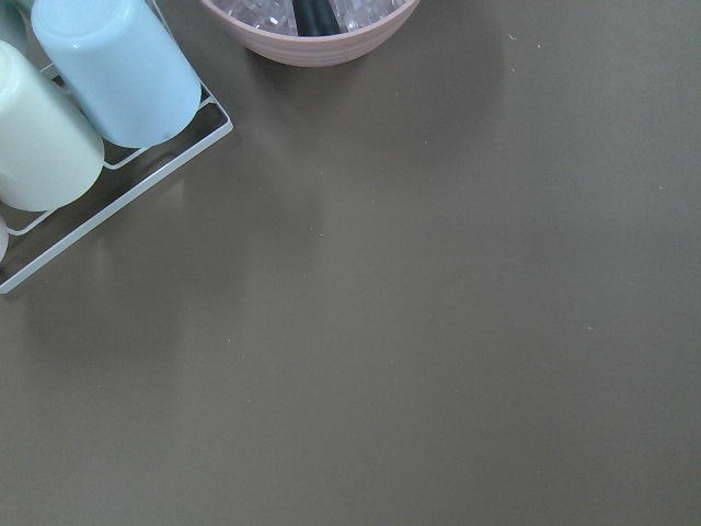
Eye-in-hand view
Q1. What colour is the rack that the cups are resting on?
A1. White or pale grey

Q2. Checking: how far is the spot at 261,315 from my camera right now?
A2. ~15.7 inches

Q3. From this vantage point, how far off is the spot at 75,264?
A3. ~15.7 inches

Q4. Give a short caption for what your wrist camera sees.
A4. Pastel cups on a rack beside a bowl

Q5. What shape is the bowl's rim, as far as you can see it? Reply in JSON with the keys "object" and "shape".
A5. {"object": "bowl rim", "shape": "round"}

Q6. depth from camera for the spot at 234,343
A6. ~15.6 inches

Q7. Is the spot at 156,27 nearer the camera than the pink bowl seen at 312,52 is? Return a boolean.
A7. True

